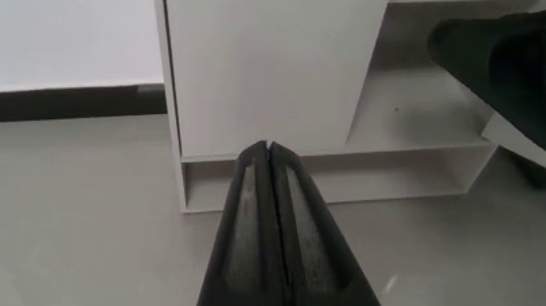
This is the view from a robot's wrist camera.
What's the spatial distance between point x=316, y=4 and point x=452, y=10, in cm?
37.7

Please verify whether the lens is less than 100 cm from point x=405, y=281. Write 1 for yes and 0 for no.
1

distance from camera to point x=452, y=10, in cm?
74.7

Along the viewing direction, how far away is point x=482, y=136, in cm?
68.7

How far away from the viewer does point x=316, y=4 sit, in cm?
46.9

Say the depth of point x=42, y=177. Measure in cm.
70.9

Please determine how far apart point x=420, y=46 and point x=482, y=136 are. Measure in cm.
20.8

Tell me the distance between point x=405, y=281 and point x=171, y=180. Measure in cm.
40.8

